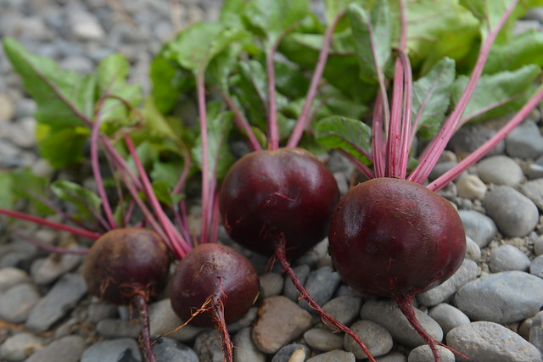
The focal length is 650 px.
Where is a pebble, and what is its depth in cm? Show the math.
Location: (400, 322)
Edges: (362, 307), (441, 339)
Size in pixels = sqrt((441 - 362)^2 + (339 - 307)^2) = 85 px
Physical size: about 4.6 cm
Distance = focal length * physical size / size in pixels = 650 * 4.6 / 85 = 35.2 cm
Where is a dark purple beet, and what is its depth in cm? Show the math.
Location: (394, 237)
Edges: (330, 232), (464, 244)
Size in pixels = sqrt((464 - 330)^2 + (244 - 232)^2) = 135 px
Physical size: about 6.9 cm
Distance = focal length * physical size / size in pixels = 650 * 6.9 / 135 = 33.2 cm
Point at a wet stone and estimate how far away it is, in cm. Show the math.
Location: (56, 303)
Edges: (30, 329), (82, 277)
Size in pixels = sqrt((82 - 30)^2 + (329 - 277)^2) = 74 px
Physical size: about 4.8 cm
Distance = focal length * physical size / size in pixels = 650 * 4.8 / 74 = 42.2 cm
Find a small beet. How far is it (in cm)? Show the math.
Location: (278, 200)
Edges: (221, 208), (338, 192)
Size in pixels = sqrt((338 - 221)^2 + (208 - 192)^2) = 118 px
Physical size: about 6.9 cm
Distance = focal length * physical size / size in pixels = 650 * 6.9 / 118 = 38.0 cm
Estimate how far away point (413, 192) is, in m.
0.336
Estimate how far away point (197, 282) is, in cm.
35.6
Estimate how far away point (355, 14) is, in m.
0.433
